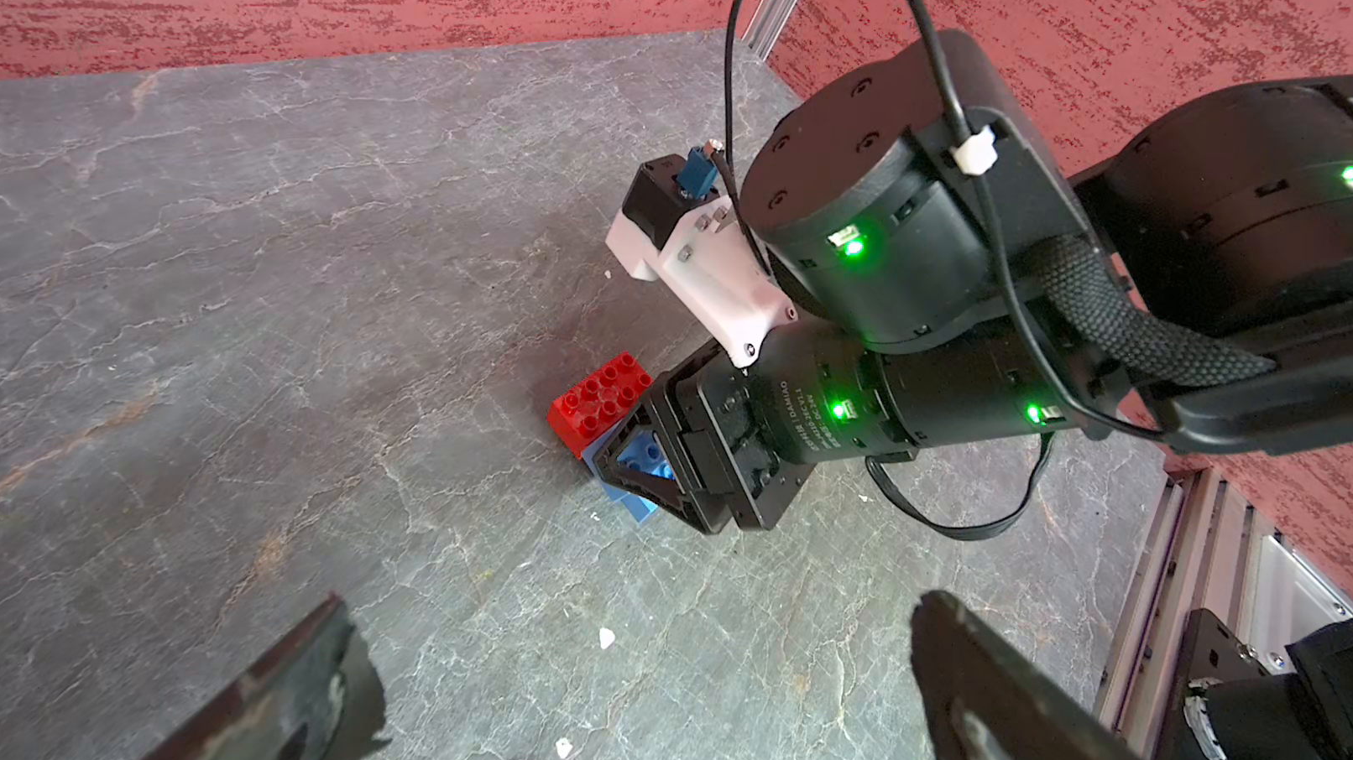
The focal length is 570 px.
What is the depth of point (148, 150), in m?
0.365
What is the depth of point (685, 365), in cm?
24.6
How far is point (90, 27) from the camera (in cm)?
37.8
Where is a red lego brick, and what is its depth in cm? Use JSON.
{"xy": [600, 399], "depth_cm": 33.6}
